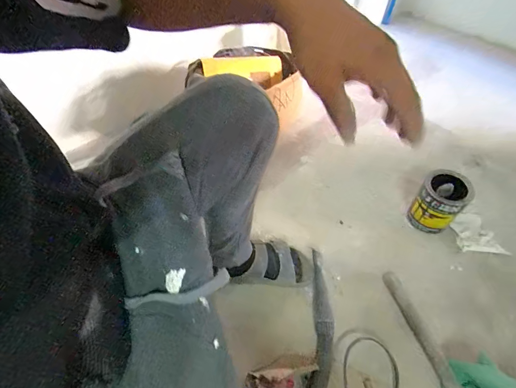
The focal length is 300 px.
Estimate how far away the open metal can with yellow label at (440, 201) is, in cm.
71.9
